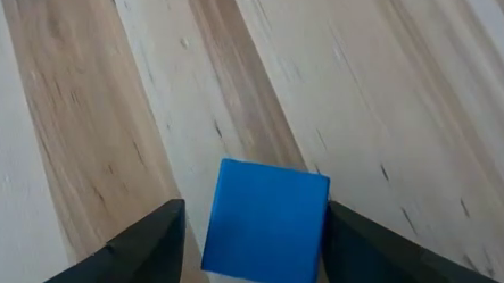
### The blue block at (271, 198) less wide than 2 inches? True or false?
True.

